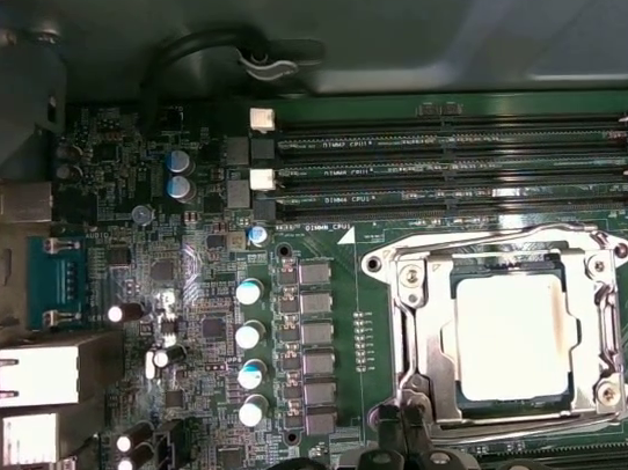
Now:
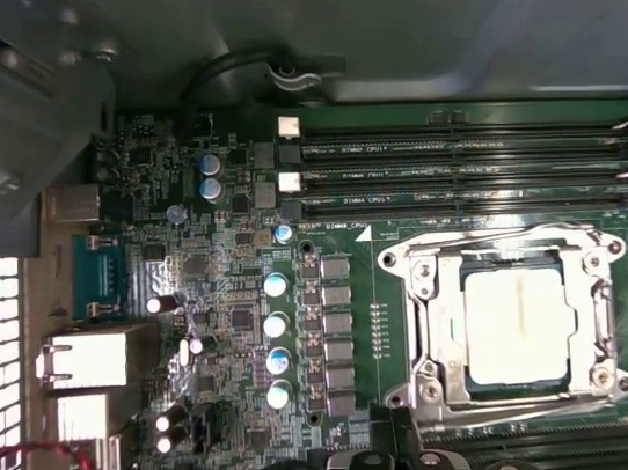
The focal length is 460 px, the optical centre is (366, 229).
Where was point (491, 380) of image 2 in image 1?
[485, 396]
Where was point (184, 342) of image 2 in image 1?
[150, 353]
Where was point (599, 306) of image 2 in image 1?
[604, 315]
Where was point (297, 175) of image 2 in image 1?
[270, 172]
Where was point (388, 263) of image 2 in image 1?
[373, 268]
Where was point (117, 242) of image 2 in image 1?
[79, 245]
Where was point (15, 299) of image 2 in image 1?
out of view
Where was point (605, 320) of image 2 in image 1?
[611, 330]
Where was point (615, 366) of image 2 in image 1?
[622, 380]
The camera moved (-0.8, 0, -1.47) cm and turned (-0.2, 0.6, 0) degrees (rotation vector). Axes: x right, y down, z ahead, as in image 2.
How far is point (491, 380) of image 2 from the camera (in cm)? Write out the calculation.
Match in image 1: (485, 396)
Lens distortion: small
With the camera's turn undone = (485, 396) rotated by (0.2, -0.6, 0) degrees = (480, 394)
Shift in y = 394 - 380 = 14 px
Pixels from centre = 394 - 229 = 165 px
Depth = (focal length × move down - pixels from centre × move ahead) / shift = (460 × 0 - 165 × (-1.47)) / 14 = (0 - (-242.55)) / 14 = 242.55 / 14 = 17.3 cm
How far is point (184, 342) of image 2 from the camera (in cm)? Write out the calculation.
Match in image 1: (150, 353)
Lens distortion: small
With the camera's turn undone = (150, 353) rotated by (0.2, -0.6, 0) degrees = (144, 352)
Shift in x = 144 - 184 = -40 px
Pixels from centre = 144 - 366 = -222 px
Depth = (focal length × move right - pixels from centre × move ahead) / shift = (460 × (-0.8) - (-222) × (-1.47)) / (-40) = (-368 - 326.34) / (-40) = -694.34 / (-40) = 17.4 cm
